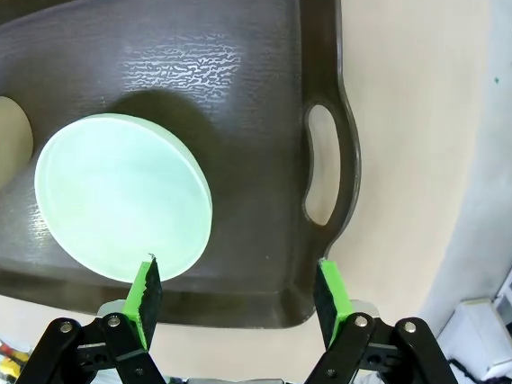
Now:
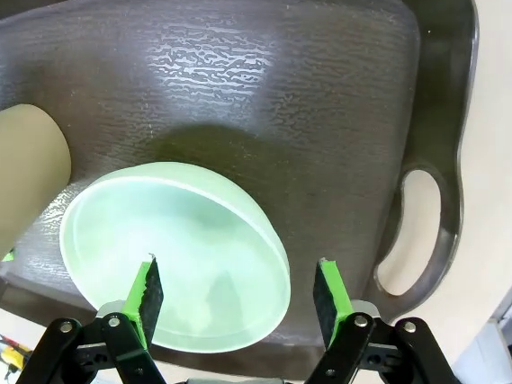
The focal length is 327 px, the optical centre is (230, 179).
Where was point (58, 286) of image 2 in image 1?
[45, 260]
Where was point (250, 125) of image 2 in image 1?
[175, 87]
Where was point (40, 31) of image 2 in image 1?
[19, 35]
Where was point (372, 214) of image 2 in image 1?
[286, 151]
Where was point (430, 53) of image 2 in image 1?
[307, 11]
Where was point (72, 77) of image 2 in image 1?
[44, 68]
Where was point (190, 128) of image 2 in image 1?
[132, 95]
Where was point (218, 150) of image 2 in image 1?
[154, 110]
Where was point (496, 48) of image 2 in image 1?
out of view
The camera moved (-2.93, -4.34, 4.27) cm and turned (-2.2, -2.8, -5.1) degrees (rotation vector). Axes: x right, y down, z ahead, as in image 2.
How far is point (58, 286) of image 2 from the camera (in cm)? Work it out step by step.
In image 1: (45, 260)
Lens distortion: too large to triangulate
Depth ≈ 26.0 cm
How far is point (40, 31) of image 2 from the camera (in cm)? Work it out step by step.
In image 1: (19, 35)
Lens distortion: too large to triangulate
Depth ≈ 14.9 cm
